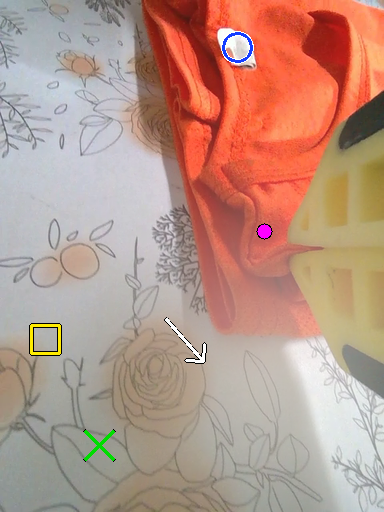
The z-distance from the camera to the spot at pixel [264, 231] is 4 in.
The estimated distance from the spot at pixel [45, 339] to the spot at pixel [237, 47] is 6 in.
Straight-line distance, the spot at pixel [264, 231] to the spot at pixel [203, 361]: 2 in.
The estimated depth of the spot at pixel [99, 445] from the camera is 3 in.
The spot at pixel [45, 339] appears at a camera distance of 3 in.
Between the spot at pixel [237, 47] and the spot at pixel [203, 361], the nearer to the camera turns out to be the spot at pixel [203, 361].
